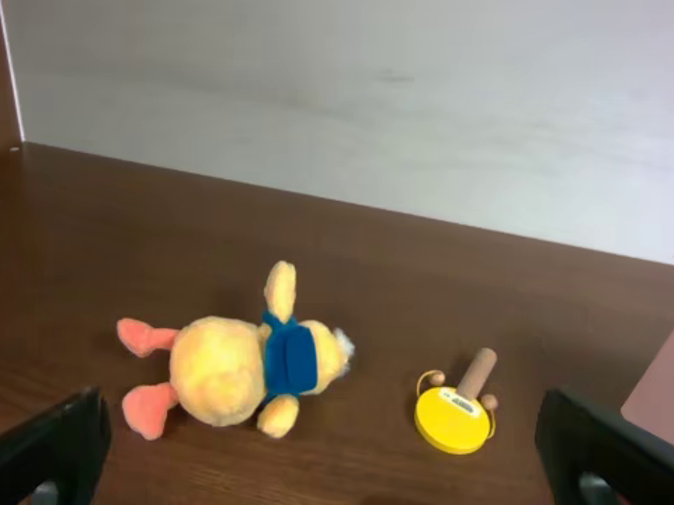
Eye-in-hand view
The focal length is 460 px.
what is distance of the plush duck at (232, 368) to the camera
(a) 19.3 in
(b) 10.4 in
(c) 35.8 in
(b) 10.4 in
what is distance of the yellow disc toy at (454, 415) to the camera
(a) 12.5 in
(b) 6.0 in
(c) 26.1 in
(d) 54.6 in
(a) 12.5 in
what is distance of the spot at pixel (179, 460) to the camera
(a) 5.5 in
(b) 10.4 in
(b) 10.4 in
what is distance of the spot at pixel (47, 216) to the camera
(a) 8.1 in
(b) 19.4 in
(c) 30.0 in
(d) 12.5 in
(b) 19.4 in
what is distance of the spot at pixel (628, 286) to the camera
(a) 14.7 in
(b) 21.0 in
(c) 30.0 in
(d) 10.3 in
(b) 21.0 in
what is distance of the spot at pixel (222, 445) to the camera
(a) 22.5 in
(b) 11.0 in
(b) 11.0 in
